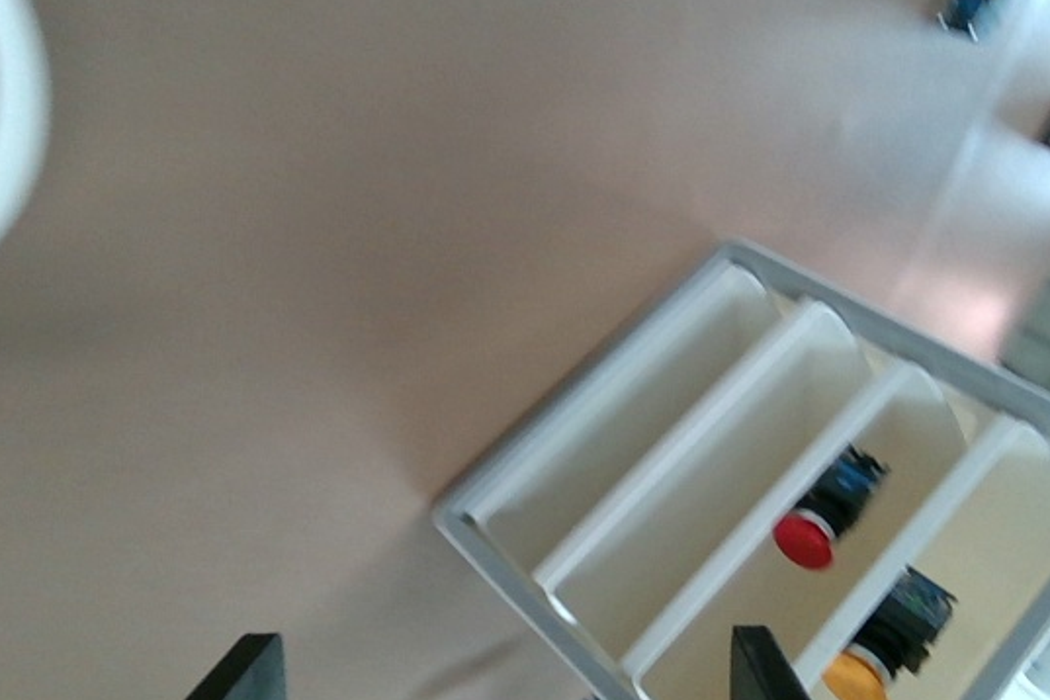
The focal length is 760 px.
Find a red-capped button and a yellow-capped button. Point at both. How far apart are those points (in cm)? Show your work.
Red-capped button: at (808, 538), depth: about 43.3 cm
Yellow-capped button: at (861, 679), depth: about 41.4 cm
Gap in the image plane: about 7.7 cm
Depth gap = 43.3 - 41.4 = 1.9 cm
Distance = sqrt(gap in the image plane^2 + depth gap^2) = sqrt(7.7^2 + 1.9^2) = 7.9 cm
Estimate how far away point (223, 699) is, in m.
0.12
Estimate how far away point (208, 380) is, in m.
0.32
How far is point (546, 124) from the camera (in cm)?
37.4
